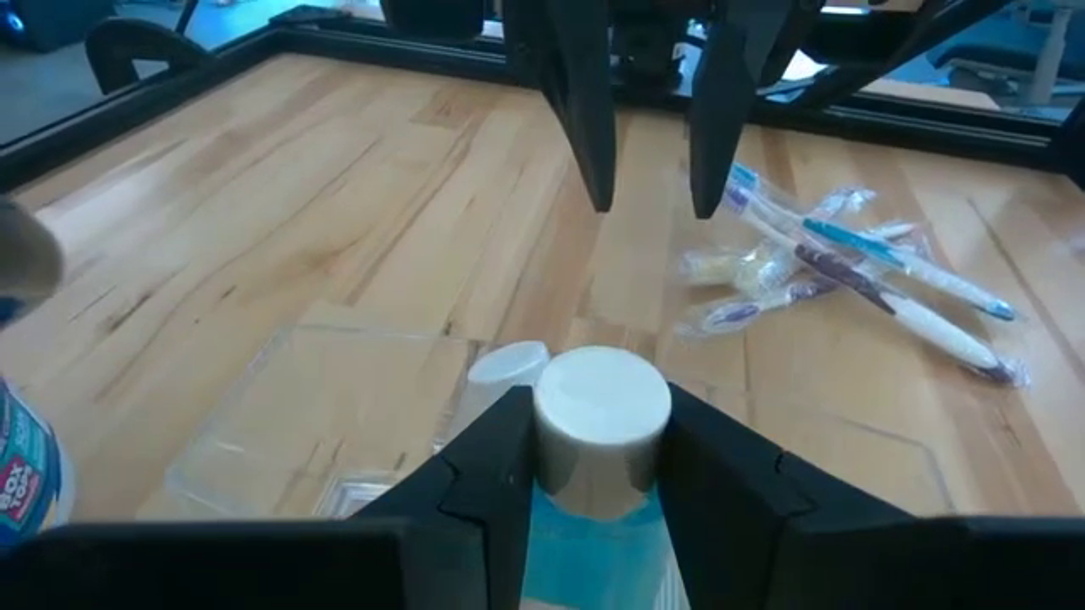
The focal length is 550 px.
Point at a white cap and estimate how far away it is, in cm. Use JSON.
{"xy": [600, 387], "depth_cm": 9.1}
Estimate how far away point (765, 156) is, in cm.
44.3
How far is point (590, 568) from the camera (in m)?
0.097
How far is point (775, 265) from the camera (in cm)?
30.3
